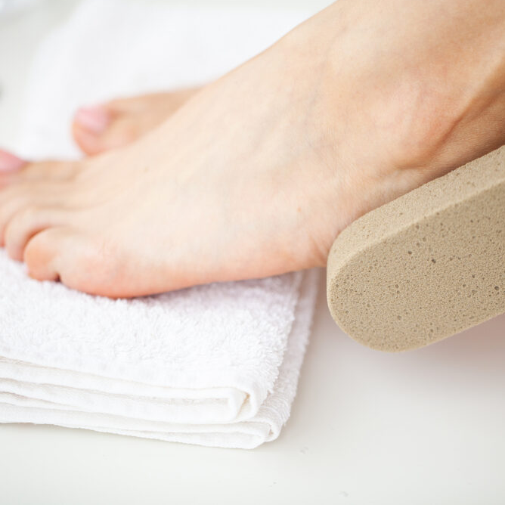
Query: Give the depth of the folded towel located at (128, 340) relative to the camera.
1: 1.087 m 2: 1.910 m 3: 0.619 m 4: 3.356 m
Result: 3
Query: In three-dimensional space, how far apart are the folded towel located at (128, 340) and the spot at pixel (98, 204)?
1: 0.051 m 2: 0.112 m 3: 0.011 m 4: 0.023 m
Result: 2
Query: From where this photo was taken, how far away is the spot at pixel (193, 65)?
1: 0.448 m 2: 0.857 m
Result: 2
Query: What depth does the camera see the spot at pixel (305, 231) at?
1: 0.282 m 2: 0.632 m 3: 0.422 m
Result: 2
